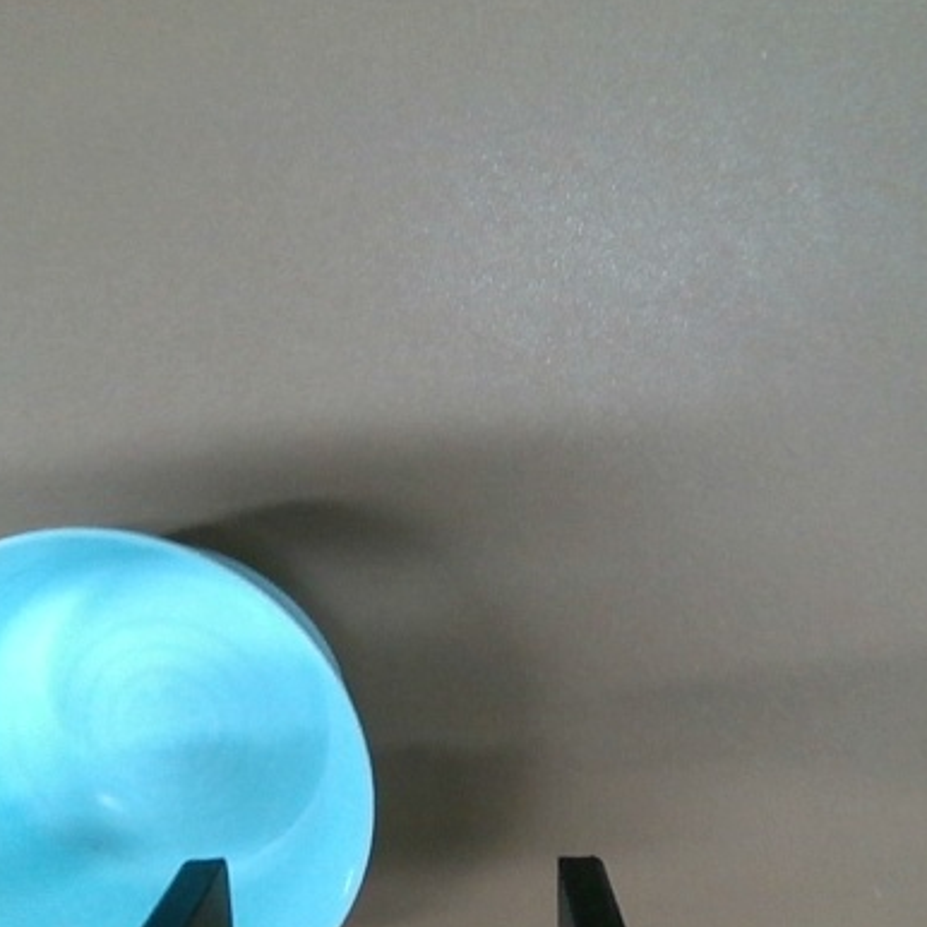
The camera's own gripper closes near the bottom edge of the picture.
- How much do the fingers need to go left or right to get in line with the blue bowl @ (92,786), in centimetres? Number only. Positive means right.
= -9
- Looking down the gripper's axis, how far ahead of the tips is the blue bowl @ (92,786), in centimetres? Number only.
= 9
